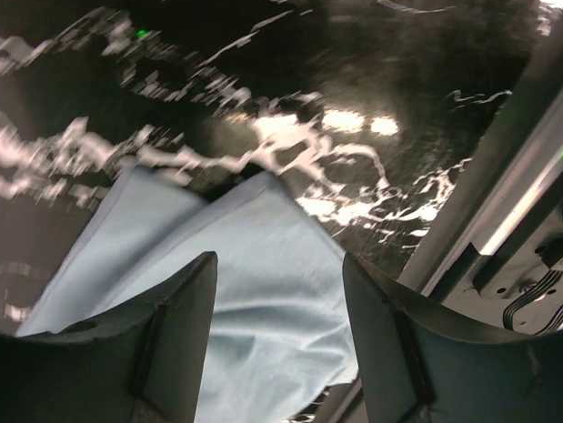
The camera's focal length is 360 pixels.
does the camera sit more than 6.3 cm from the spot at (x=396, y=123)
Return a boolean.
true
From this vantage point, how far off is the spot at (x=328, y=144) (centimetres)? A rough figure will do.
16
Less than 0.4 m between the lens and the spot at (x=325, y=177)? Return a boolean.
true
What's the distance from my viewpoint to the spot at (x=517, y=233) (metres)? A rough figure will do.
0.21
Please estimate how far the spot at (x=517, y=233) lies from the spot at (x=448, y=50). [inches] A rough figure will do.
5
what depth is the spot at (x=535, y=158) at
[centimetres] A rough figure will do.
18
